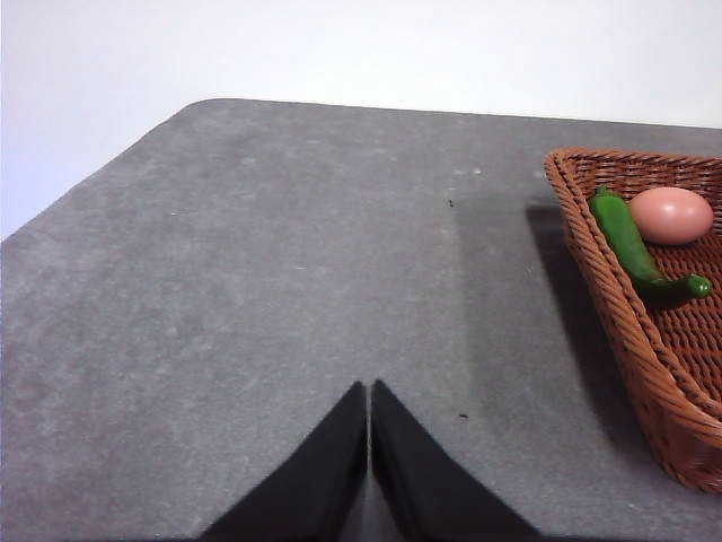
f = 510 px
farther from camera (the surface at (212, 226) vs the surface at (677, 490)): the surface at (212, 226)
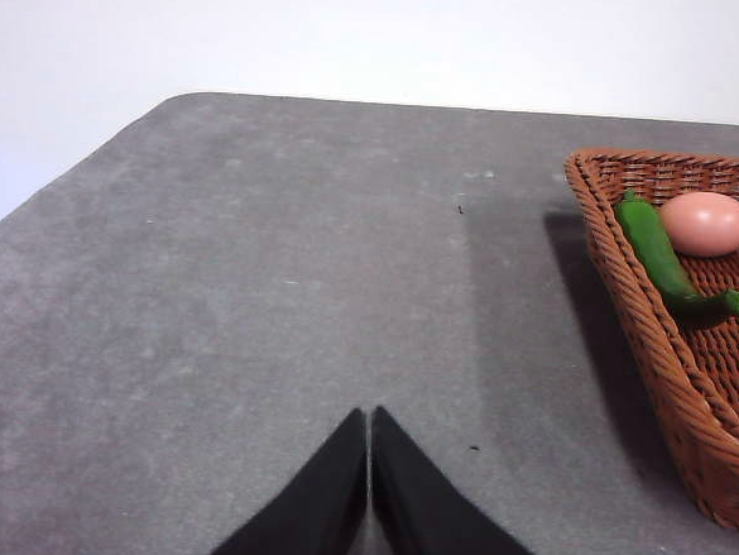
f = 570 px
farther from camera (the basket @ (663, 362) vs the green pepper @ (663, 257)): the green pepper
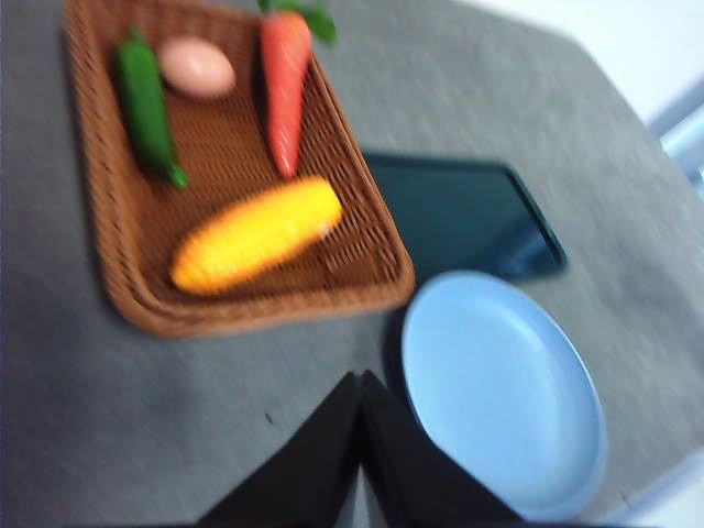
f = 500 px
farther from camera (the yellow-orange corn @ (254, 233) vs the surface at (631, 50)): the surface at (631, 50)
